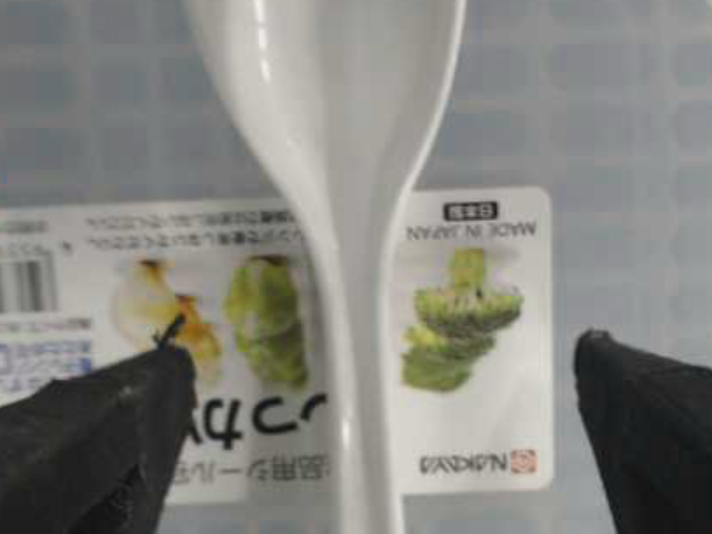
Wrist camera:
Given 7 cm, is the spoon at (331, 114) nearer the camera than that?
Nope

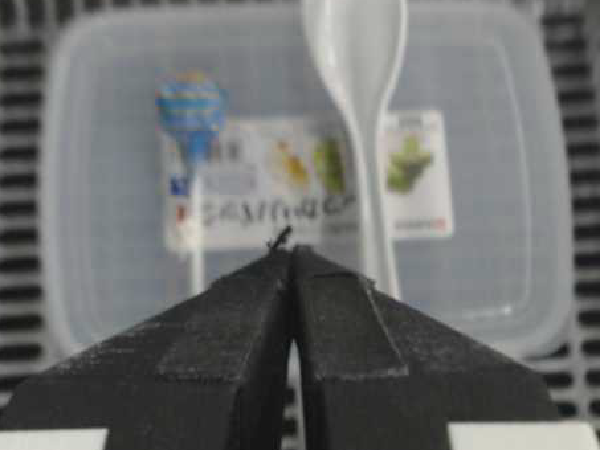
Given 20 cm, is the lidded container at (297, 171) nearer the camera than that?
Nope

